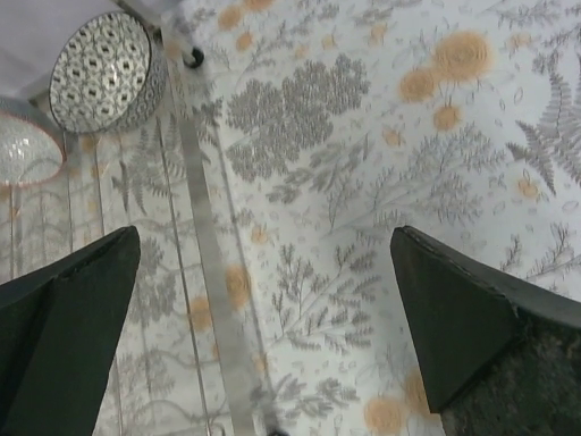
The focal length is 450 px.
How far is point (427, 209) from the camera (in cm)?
35.1
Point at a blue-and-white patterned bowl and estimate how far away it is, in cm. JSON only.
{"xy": [110, 69], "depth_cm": 43.3}
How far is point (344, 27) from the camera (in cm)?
42.3
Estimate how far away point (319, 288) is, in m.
0.369
